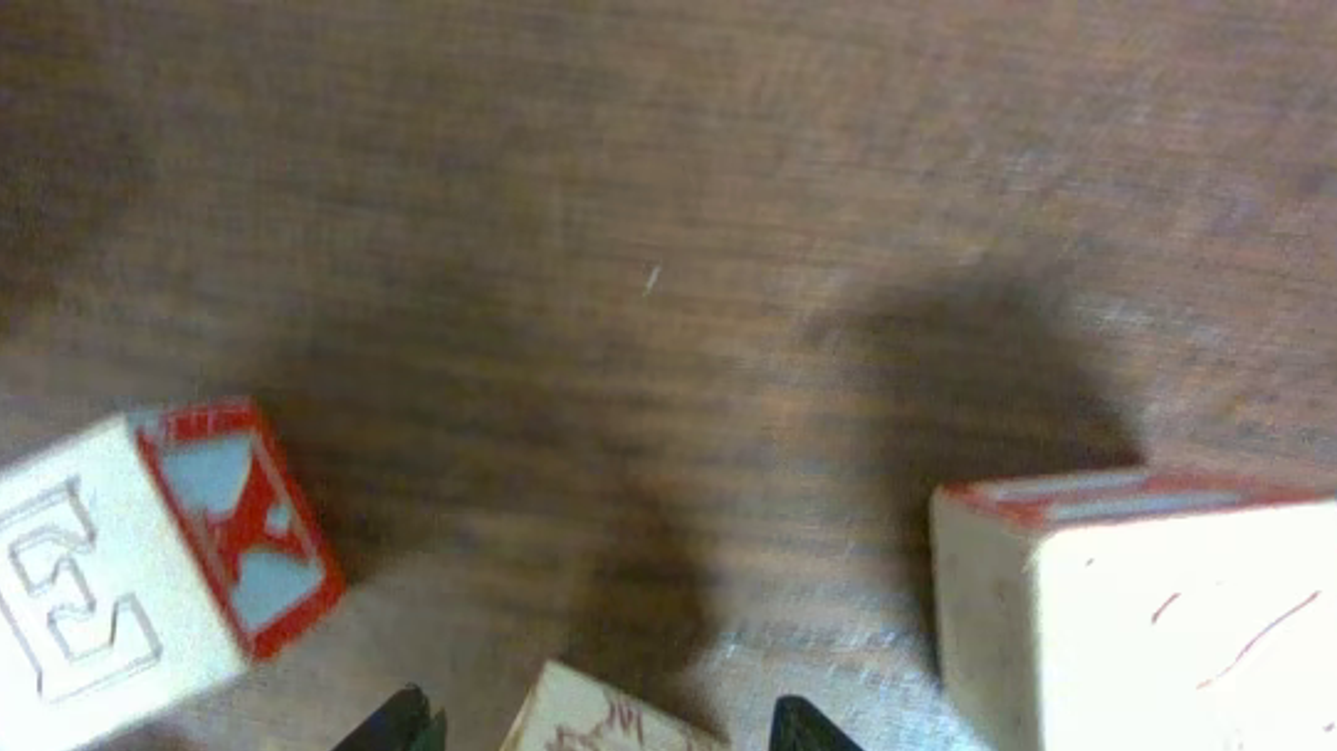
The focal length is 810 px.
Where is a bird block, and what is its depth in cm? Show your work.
Pixel: (122, 571)
Endpoints: (58, 444), (185, 698)
Span in the image = √((185 − 58)² + (698 − 444)²) = 284 px
True span ≈ 3.0 cm
Distance = focal length × true span ÷ span in the image = 810 × 3.0 ÷ 284 = 8.6 cm
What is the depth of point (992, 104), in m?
0.104
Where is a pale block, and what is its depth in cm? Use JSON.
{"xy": [1142, 589], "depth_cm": 7.8}
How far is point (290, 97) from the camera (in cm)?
10.9
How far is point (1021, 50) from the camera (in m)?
0.103
